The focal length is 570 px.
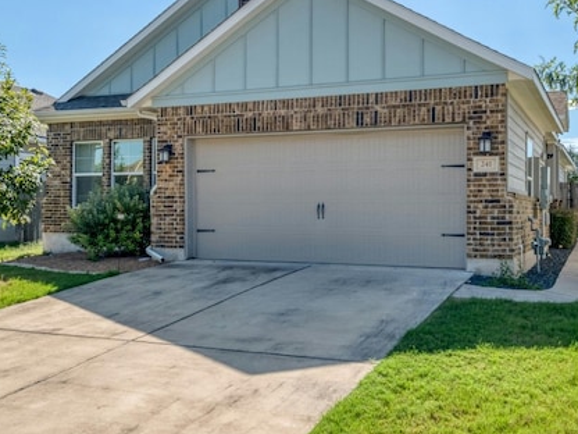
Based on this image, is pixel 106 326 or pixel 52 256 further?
pixel 52 256

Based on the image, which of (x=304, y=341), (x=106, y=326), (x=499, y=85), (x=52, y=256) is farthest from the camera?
(x=52, y=256)

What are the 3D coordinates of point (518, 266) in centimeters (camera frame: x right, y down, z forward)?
(376, 81, 906)

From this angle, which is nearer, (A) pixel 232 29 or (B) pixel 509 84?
(B) pixel 509 84

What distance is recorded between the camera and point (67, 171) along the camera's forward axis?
13.5 meters

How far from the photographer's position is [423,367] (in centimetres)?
451

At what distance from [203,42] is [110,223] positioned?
3.99 metres

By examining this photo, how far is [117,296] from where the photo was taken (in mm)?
8075

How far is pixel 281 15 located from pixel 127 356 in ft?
22.3

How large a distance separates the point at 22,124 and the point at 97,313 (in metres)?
3.74

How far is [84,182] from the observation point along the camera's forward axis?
13.5 m

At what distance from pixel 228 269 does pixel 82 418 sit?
5.81 metres

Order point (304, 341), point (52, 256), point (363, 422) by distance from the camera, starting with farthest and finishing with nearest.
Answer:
point (52, 256) → point (304, 341) → point (363, 422)

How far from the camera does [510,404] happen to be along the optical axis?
3.80m

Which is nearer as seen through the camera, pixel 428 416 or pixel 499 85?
pixel 428 416

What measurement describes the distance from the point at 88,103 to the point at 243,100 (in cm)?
493

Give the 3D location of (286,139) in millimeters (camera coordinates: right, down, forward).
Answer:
(-28, -1395, 10246)

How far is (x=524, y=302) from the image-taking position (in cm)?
676

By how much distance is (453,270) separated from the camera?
353 inches

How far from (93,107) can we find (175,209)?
3.64 meters

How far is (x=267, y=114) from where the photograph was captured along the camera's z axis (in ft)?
33.3

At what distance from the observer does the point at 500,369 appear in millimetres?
4437

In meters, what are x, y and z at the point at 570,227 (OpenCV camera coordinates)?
(7.36, 0.27, 14.39)
